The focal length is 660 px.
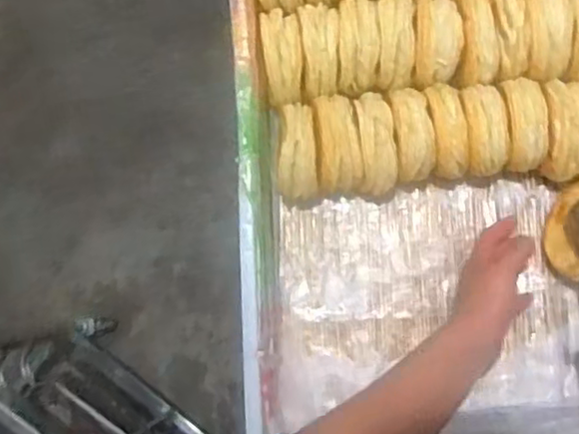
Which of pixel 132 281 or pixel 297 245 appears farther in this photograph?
pixel 132 281

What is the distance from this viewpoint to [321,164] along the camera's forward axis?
0.670 m

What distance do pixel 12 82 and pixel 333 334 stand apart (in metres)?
1.404

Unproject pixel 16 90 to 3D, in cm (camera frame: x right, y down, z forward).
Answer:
(-71.7, -34.0, 180.5)

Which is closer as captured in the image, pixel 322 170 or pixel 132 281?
pixel 322 170

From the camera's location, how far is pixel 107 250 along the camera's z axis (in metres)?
1.664

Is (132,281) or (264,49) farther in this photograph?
(132,281)

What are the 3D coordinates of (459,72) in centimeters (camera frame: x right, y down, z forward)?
(18.0, -15.3, 67.2)

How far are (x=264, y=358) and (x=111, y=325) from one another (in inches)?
40.47

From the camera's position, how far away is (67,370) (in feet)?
4.806

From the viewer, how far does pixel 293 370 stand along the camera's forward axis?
29.06 inches

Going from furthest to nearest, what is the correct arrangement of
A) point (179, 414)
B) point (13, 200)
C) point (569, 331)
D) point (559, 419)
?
point (13, 200) > point (179, 414) > point (569, 331) > point (559, 419)

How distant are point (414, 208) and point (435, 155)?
10.2 cm

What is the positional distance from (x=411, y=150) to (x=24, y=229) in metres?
1.351

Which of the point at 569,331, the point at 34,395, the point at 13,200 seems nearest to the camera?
the point at 569,331

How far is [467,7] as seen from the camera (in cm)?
65.9

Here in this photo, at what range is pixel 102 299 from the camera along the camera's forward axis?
1.651m

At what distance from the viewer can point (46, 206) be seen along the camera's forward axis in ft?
5.737

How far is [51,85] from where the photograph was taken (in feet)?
5.958

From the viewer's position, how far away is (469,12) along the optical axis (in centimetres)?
65.7

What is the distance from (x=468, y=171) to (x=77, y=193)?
129.2cm

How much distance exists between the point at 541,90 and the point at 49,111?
147.5 centimetres

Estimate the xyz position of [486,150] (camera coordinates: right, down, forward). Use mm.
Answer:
(202, -68, 653)
